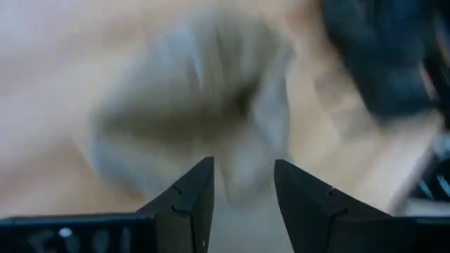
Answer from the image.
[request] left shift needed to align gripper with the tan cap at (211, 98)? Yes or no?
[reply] Yes
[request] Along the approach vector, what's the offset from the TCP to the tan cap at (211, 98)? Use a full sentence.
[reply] Moving straight along its axis, the tool tip reaches the level of the tan cap at (211, 98) after 6.2 in.
